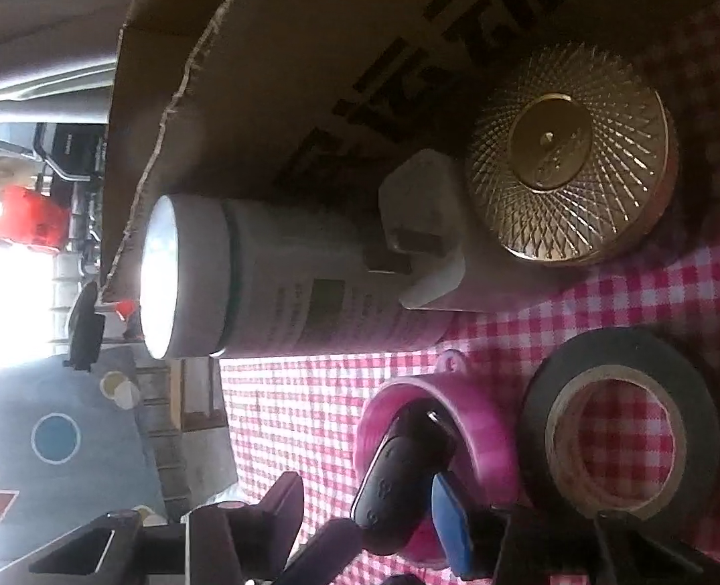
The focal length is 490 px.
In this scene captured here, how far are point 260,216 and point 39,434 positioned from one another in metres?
2.027

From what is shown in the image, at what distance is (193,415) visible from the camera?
152.3 centimetres

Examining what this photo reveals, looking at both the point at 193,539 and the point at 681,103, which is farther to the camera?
the point at 681,103

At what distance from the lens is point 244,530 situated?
9.0cm

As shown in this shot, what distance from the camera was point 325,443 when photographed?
0.250m

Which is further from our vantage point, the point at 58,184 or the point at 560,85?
the point at 58,184

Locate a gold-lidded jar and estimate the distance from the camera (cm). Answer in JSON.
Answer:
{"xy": [570, 158], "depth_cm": 9.9}

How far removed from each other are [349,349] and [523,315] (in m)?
0.059

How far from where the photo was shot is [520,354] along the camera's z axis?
15.7 cm

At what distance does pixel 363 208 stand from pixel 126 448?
2.025m

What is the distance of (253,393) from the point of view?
322 mm

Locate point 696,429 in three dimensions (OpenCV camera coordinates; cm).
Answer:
(8.0, 2.9, 9.6)

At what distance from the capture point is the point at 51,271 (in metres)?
1.910

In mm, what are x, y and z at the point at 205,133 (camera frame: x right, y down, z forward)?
(-40, -43, 123)

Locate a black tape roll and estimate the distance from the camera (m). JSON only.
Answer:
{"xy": [617, 423], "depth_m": 0.126}

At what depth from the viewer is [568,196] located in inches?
3.94

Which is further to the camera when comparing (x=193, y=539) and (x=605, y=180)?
(x=605, y=180)

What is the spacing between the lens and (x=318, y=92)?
12.1cm

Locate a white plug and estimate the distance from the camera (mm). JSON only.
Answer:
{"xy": [426, 230], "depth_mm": 131}

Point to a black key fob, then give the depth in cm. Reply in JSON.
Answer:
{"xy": [402, 482], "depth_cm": 14.9}

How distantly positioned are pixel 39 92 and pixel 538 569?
1337mm
